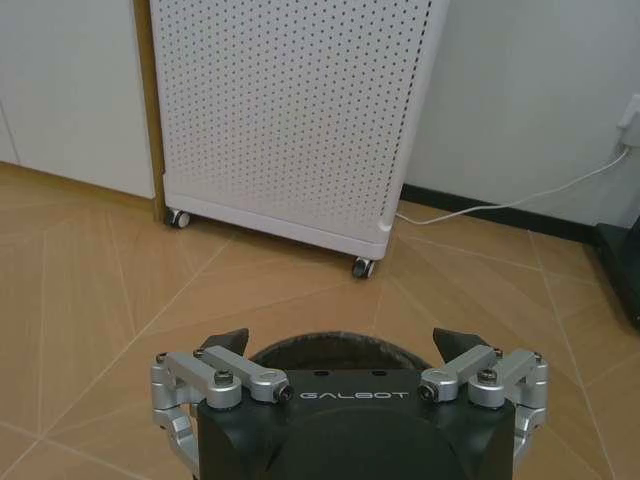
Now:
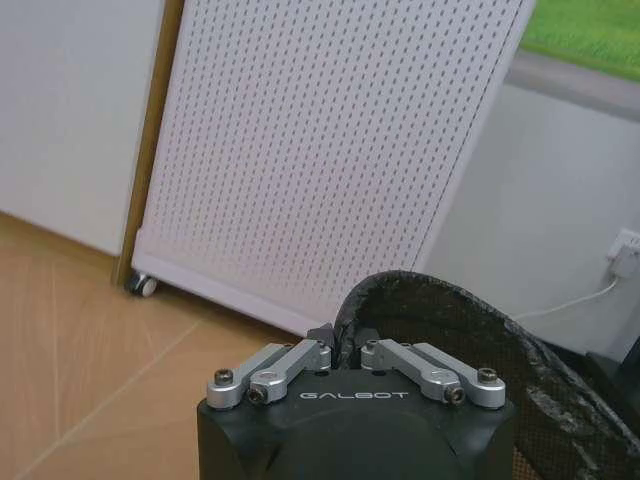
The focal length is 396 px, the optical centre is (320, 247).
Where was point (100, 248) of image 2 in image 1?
[138, 195]
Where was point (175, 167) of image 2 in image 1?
[178, 117]
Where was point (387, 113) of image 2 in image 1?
[344, 36]
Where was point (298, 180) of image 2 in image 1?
[280, 112]
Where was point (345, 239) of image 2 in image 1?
[329, 158]
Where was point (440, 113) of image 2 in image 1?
[392, 28]
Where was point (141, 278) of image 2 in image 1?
[175, 214]
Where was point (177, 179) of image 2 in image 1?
[182, 127]
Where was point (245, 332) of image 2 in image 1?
[266, 245]
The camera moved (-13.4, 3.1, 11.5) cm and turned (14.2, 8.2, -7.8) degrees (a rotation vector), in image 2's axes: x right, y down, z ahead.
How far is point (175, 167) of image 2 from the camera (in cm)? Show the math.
In image 1: (178, 117)
Lens distortion: small
Corrected for the turn = (178, 117) rotated by (-14.2, -8.2, 7.8) degrees = (133, 193)
Parallax in x = 133 - 175 = -42 px
Pixels from centre = 133 - 320 = -187 px
Depth = (focal length × move right - pixels from centre × move ahead) / parallax = (396 × (-13.4) - (-187) × 11.5) / (-42) = (-5306.4 - (-2150.5)) / (-42) = -3155.9 / (-42) = 75.1 cm
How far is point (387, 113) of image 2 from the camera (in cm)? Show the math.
In image 1: (344, 36)
Lens distortion: small
Corrected for the turn = (344, 36) rotated by (-14.2, -8.2, 7.8) degrees = (307, 151)
Parallax in x = 307 - 387 = -80 px
Pixels from centre = 307 - 320 = -13 px
Depth = (focal length × move right - pixels from centre × move ahead) / parallax = (396 × (-13.4) - (-13) × 11.5) / (-80) = (-5306.4 - (-149.5)) / (-80) = -5156.9 / (-80) = 64.5 cm
